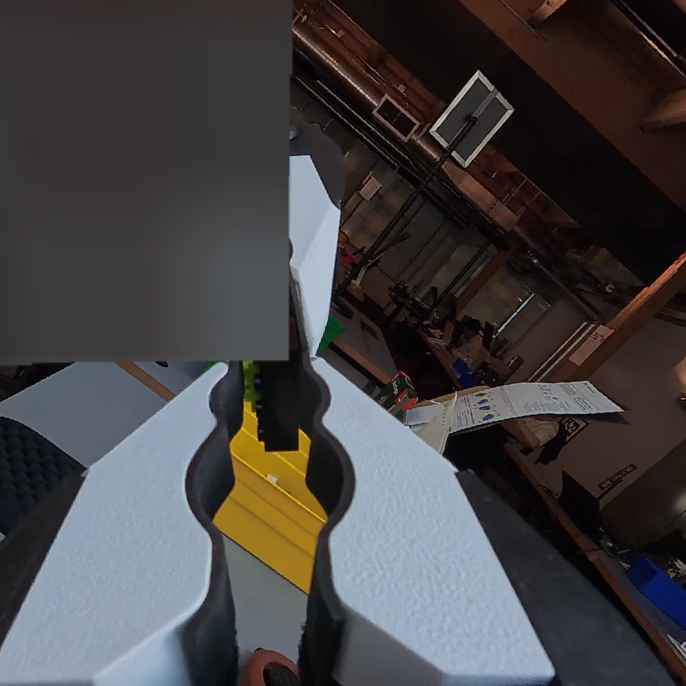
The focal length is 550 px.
<question>Give me the depth of pixel [664, 180]. I need it in m.</question>
<answer>It's 5.31 metres away.</answer>
<question>Give me the range from the camera to pixel [308, 567]. I need it in m.</question>
<answer>Its depth is about 0.65 metres.</answer>
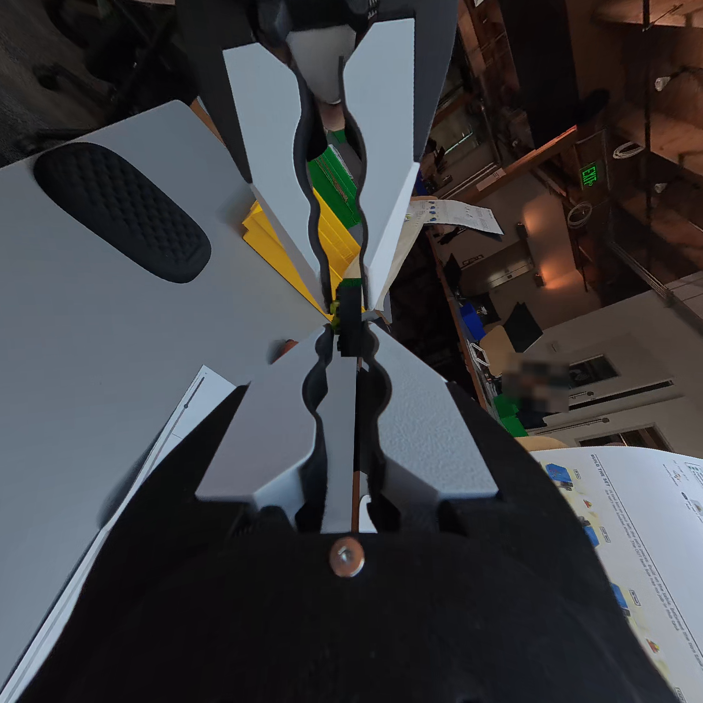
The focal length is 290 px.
<question>Give me the depth of pixel [13, 323]. I need it in m.</question>
<answer>It's 0.25 metres away.</answer>
<question>Give me the range from the camera to pixel [523, 31]. I need it in m.</question>
<answer>Its depth is about 3.56 metres.</answer>
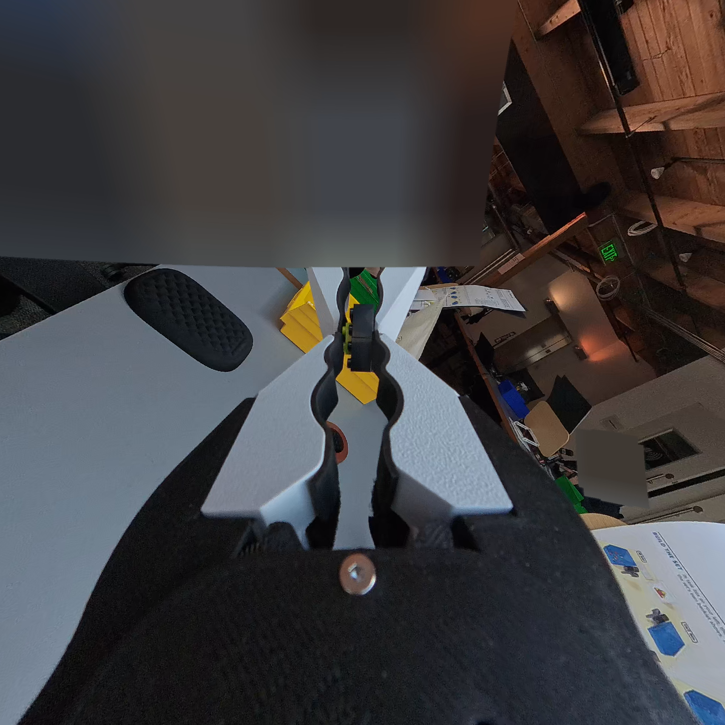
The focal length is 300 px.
<question>Give me the depth of pixel [386, 286]. I need it in m.</question>
<answer>It's 0.16 metres away.</answer>
<question>Give me the range from the camera to pixel [681, 205]. I need it in m.</question>
<answer>Its depth is about 3.65 metres.</answer>
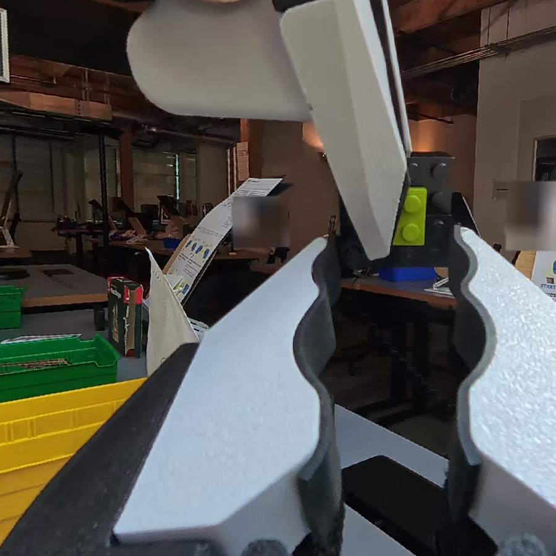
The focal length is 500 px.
<question>Give me the depth of pixel [358, 410]. I need it in m.</question>
<answer>It's 2.83 metres away.</answer>
<question>Give me the range from the camera to pixel [28, 530]. I need it in m.</question>
<answer>Its depth is about 0.07 metres.</answer>
